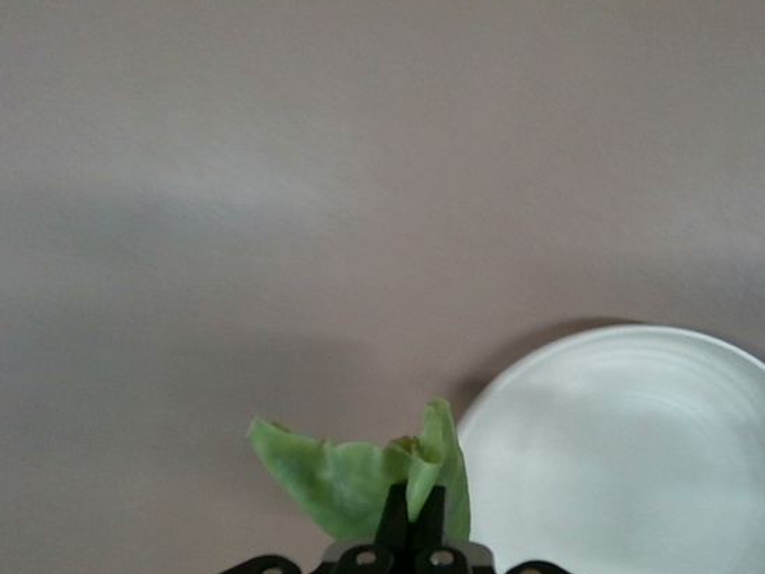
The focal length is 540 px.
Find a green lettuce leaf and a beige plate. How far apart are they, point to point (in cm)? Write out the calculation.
Green lettuce leaf: pixel (341, 478), depth: about 16.3 cm
Beige plate: pixel (656, 478), depth: about 28.7 cm
Offset across the image: about 14.7 cm
Depth offset = 28.7 - 16.3 = 12.4 cm
Distance = sqrt(offset across the image^2 + depth offset^2) = sqrt(14.7^2 + 12.4^2) = 19.2 cm
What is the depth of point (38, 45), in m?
0.28
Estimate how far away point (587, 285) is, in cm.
28.0
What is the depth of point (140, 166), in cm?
28.8
